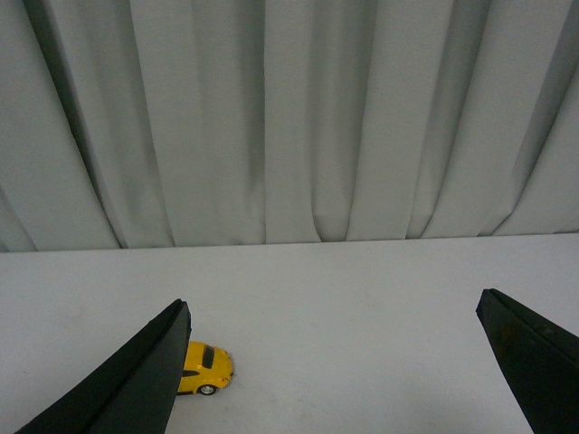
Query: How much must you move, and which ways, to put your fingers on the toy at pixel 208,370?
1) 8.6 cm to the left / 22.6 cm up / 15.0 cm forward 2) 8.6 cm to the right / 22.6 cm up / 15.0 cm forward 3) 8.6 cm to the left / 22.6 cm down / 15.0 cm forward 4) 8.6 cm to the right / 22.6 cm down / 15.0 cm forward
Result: 3
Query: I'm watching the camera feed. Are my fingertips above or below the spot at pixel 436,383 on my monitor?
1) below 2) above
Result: 2
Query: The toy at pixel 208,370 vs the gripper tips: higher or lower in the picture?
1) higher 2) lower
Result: 2
